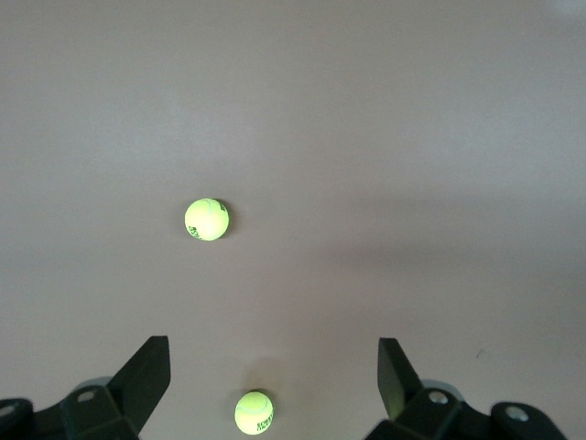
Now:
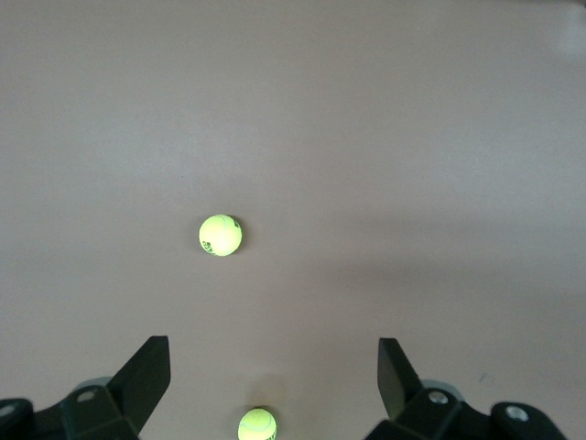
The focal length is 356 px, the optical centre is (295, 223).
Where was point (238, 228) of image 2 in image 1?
[224, 212]
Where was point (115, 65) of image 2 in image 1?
[89, 46]
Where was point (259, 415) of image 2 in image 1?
[255, 398]
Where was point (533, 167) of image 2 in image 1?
[529, 136]
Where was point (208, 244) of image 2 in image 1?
[194, 229]
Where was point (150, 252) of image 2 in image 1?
[137, 239]
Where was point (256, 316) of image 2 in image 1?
[248, 300]
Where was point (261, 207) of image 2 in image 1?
[248, 189]
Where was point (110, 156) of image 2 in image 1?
[90, 142]
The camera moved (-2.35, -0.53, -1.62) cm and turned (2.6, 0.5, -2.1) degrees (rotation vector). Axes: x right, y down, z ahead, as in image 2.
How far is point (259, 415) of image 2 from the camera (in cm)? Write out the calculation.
Match in image 1: (255, 398)
Lens distortion: small
Corrected for the turn = (255, 398) rotated by (-2.6, -0.5, 2.1) degrees = (244, 417)
Parallax in x = 244 − 259 = -15 px
Pixels from centre = 244 − 295 = -51 px
Depth = (focal length × move right − pixels from centre × move ahead) ÷ parallax = (356 × (-2.35) − (-51) × (-1.62)) ÷ (-15) = (-836.6 − 82.62) ÷ (-15) = -919.22 ÷ (-15) = 61.3 cm
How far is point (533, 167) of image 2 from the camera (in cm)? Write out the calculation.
Match in image 1: (529, 136)
Lens distortion: small
Corrected for the turn = (529, 136) rotated by (-2.6, -0.5, 2.1) degrees = (525, 162)
Parallax in x = 525 − 533 = -8 px, too small to triangulate
Depth by eye ≈ 61.1 cm
